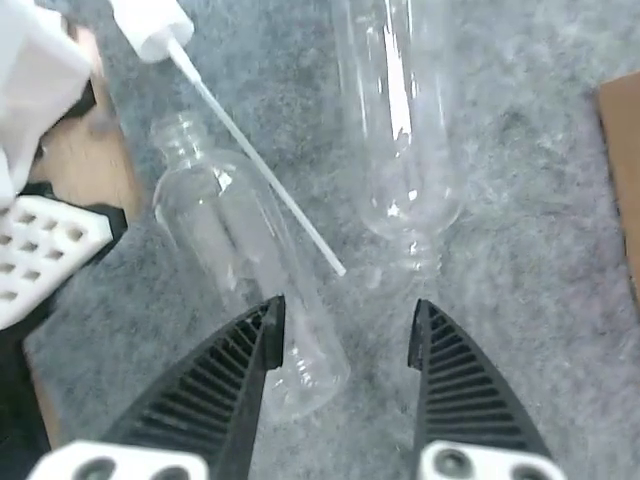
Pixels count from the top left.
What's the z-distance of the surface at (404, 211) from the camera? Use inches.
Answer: The camera sees the surface at (404, 211) at a depth of 7.8 inches.
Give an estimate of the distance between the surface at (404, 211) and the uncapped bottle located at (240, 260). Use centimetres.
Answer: distance from the surface at (404, 211) to the uncapped bottle located at (240, 260) is roughly 7.4 centimetres
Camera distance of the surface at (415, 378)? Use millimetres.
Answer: Relative to the camera, the surface at (415, 378) sits at a depth of 200 millimetres.
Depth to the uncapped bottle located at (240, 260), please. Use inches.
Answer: The distance from the camera to the uncapped bottle located at (240, 260) is 7.4 inches.
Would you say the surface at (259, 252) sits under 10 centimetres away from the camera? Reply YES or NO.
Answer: NO
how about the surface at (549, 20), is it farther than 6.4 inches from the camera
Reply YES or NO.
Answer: YES
